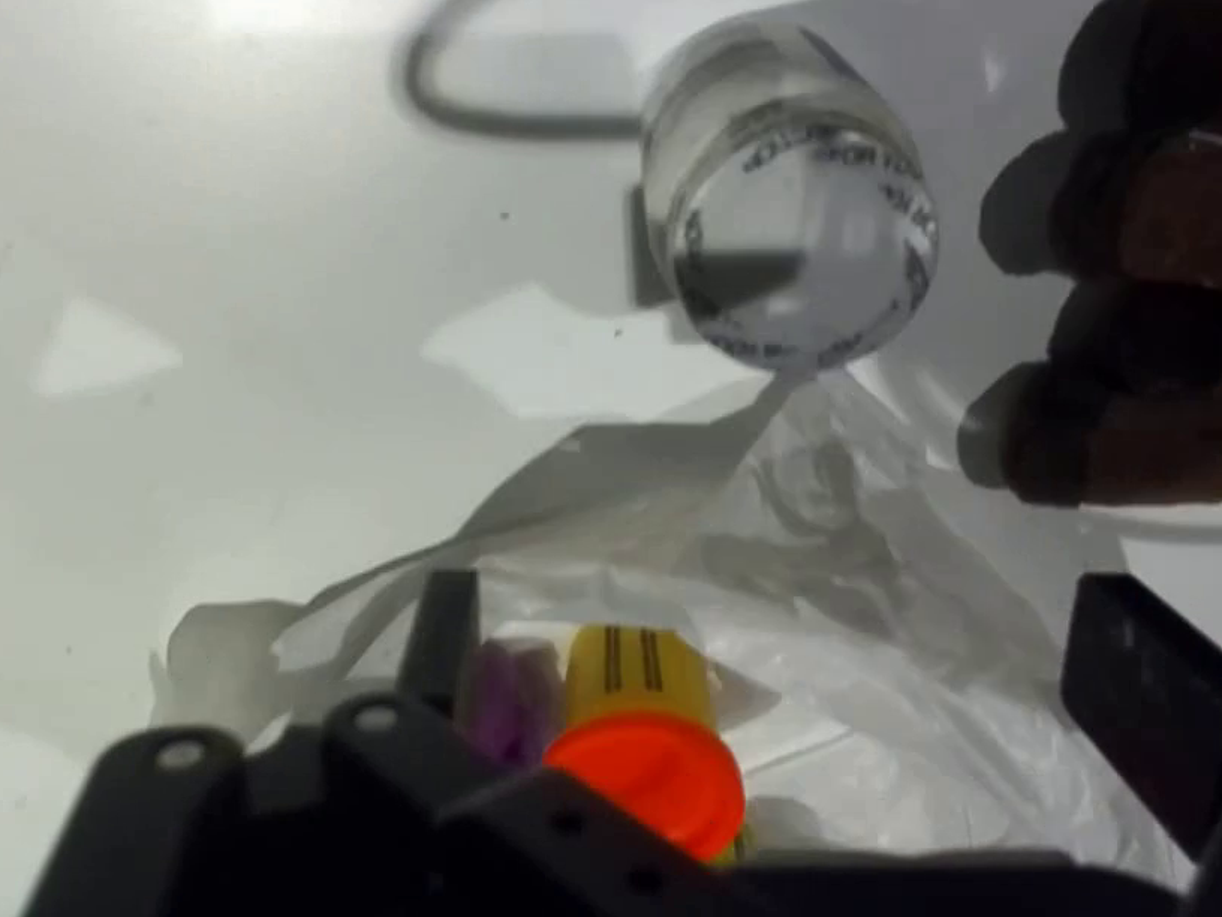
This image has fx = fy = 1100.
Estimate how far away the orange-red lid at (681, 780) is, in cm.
27.7
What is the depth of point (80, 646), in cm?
31.8
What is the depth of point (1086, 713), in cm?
15.5
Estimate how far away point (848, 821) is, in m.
0.340
